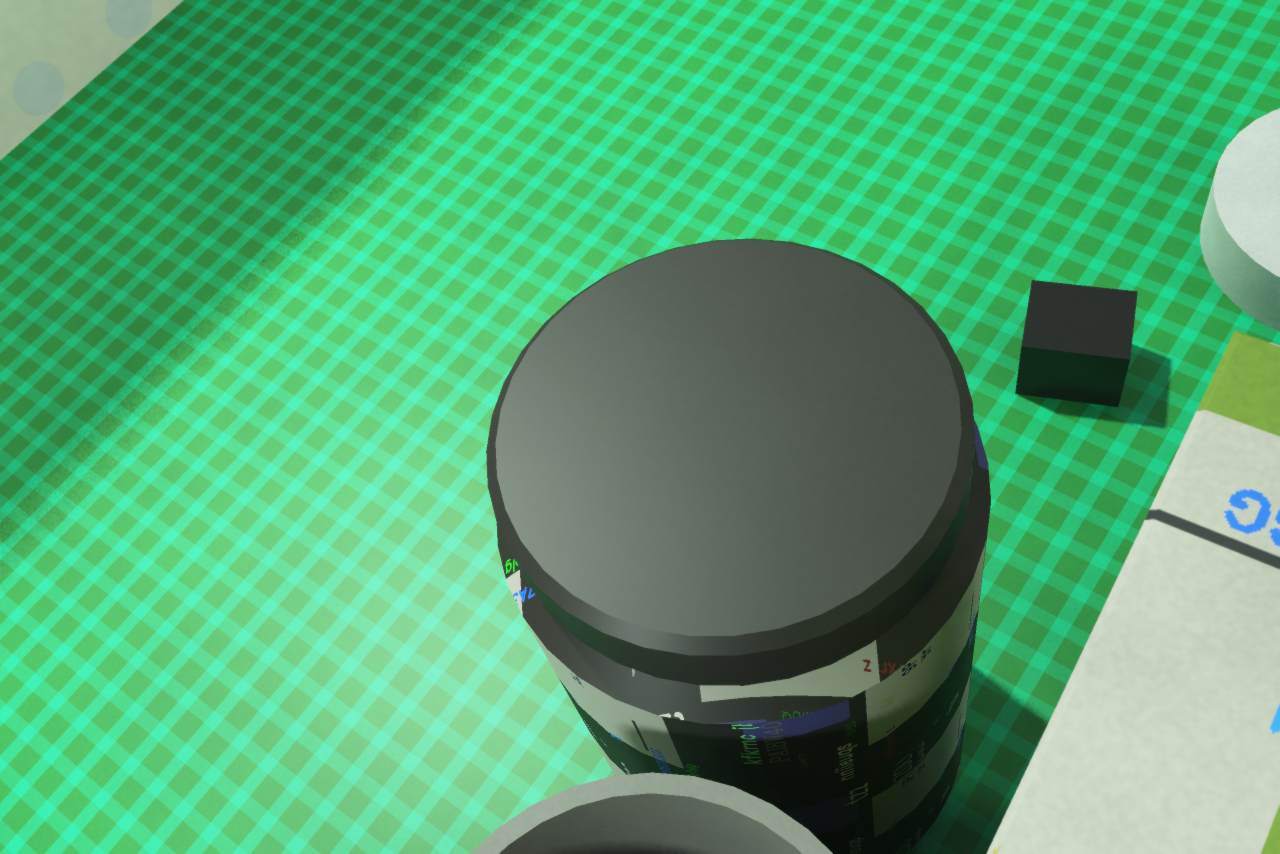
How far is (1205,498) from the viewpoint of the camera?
0.412ft

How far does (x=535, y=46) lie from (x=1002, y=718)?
27.2cm

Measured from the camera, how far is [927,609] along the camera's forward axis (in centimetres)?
19.3

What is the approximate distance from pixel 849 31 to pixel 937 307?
11.5cm

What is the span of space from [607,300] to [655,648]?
2.36 inches

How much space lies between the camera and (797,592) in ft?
0.586

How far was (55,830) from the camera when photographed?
322mm

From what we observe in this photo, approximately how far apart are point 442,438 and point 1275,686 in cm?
27.5

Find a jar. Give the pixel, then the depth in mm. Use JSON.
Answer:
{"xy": [753, 530], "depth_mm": 185}

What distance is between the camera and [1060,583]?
1.027ft

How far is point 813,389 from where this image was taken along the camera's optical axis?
0.196 metres

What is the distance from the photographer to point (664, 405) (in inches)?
7.81

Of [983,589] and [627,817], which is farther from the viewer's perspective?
[983,589]

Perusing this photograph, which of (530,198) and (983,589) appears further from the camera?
(530,198)

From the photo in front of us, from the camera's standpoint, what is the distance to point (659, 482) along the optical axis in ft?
0.628

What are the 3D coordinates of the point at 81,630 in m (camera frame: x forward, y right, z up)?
(0.352, -0.149, -0.054)

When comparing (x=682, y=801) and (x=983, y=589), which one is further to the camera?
(x=983, y=589)

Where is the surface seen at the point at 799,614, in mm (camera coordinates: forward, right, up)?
(177, 21, -25)
